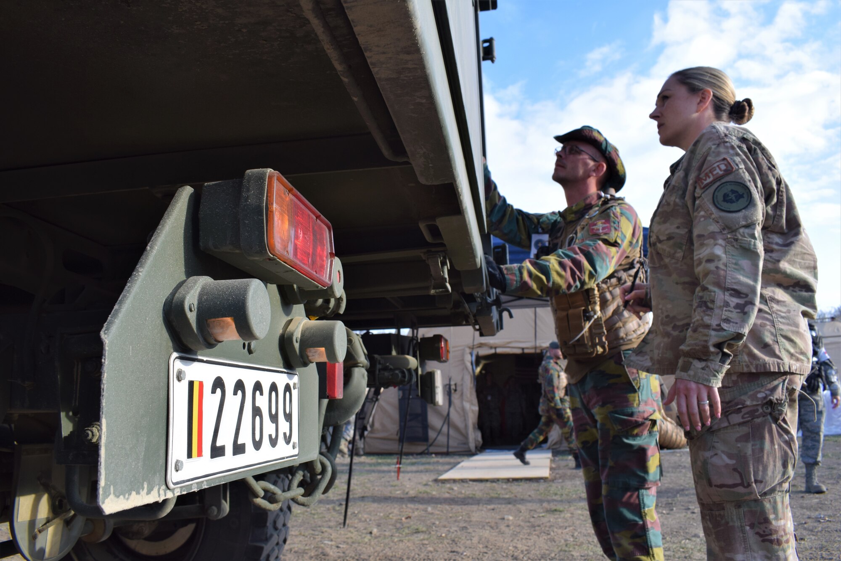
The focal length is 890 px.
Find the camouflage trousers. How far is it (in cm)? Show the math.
Location: (620, 457)
Edge pixels: (610, 358), (630, 558)
Apparent span = √((630 - 610)² + (558 - 358)²) = 201 px
Physical span ≈ 77.9 cm
Distance = focal length × physical span / apparent span = 890 × 77.9 / 201 = 344.9 cm
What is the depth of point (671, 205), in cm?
294.3
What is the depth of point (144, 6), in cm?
186.7
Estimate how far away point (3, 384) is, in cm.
222.0
